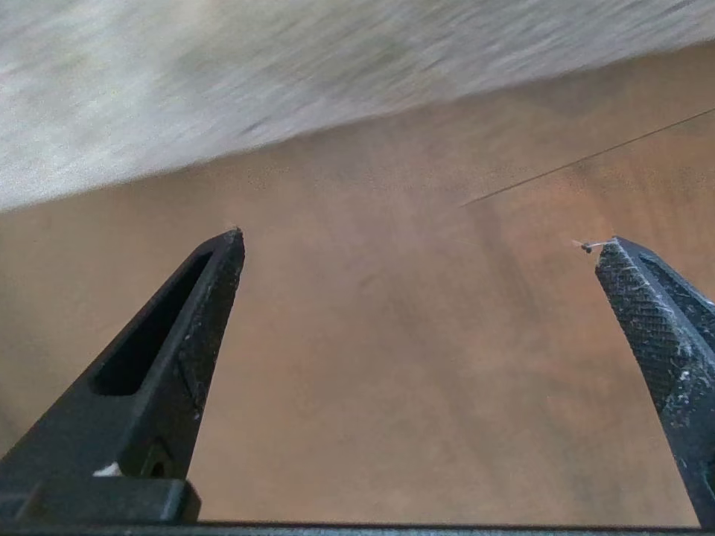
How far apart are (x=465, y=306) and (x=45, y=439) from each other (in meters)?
0.181

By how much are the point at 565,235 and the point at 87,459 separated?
0.587 ft

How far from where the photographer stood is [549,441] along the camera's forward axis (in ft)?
0.732

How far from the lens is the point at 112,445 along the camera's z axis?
0.065m

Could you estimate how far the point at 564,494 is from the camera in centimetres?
22.9

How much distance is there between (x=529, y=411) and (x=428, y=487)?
0.091m

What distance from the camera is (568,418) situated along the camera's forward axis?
21.3cm

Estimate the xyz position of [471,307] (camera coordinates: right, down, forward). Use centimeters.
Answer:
(5.3, 1.8, 22.0)

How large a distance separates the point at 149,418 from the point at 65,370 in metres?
0.486

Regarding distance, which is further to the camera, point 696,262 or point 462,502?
point 462,502

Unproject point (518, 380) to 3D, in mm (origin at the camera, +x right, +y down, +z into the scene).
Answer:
(76, 53, 220)

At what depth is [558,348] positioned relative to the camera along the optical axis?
8.03 inches

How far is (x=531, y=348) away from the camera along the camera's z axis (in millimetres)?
211

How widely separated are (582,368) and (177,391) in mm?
176

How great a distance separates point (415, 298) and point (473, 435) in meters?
0.080

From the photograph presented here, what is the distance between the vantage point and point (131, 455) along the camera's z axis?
0.067 meters

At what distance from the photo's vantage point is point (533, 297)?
20.3cm

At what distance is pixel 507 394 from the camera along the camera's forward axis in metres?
0.226

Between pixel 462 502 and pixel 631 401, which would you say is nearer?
pixel 631 401

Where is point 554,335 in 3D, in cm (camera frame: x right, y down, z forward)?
(8.6, 2.9, 20.3)
